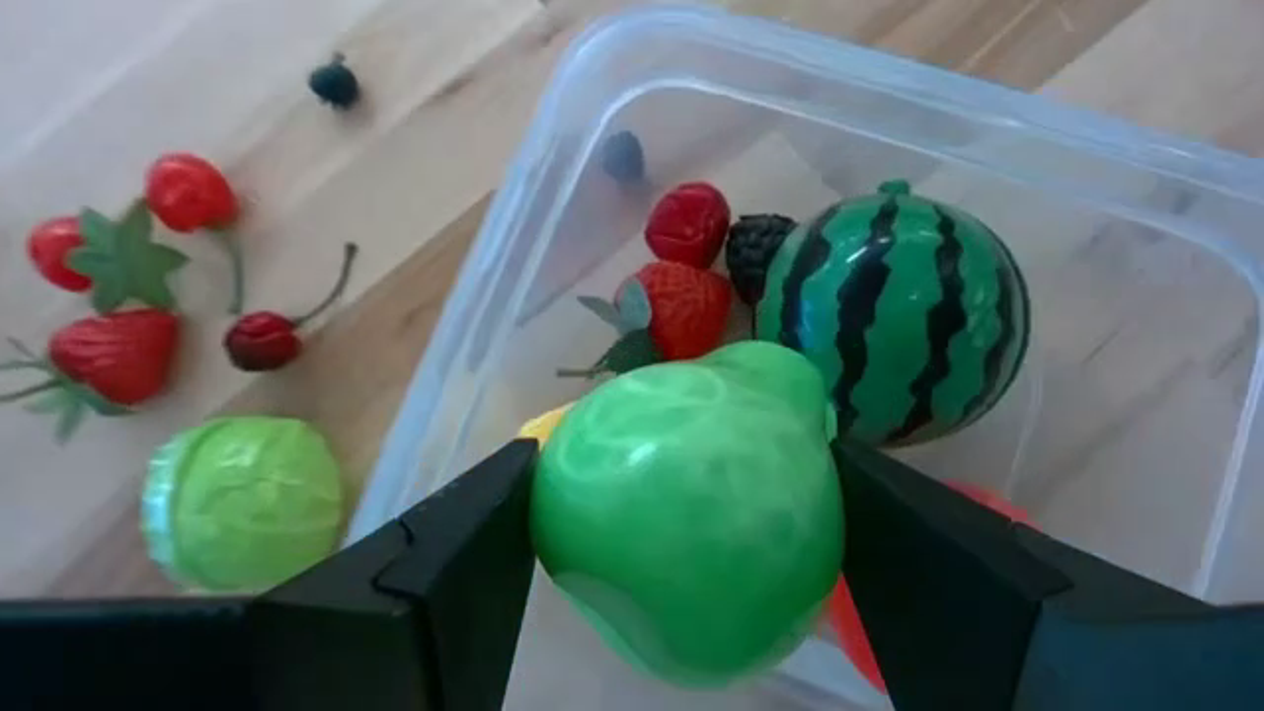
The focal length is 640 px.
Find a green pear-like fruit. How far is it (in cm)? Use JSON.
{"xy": [686, 496], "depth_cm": 8.0}
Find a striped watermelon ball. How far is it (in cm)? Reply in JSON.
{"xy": [893, 299], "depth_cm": 12.6}
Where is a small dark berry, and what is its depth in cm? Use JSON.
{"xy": [621, 149], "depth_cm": 21.6}
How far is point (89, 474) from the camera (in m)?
0.219
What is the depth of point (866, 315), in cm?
12.6
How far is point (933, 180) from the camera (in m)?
0.202
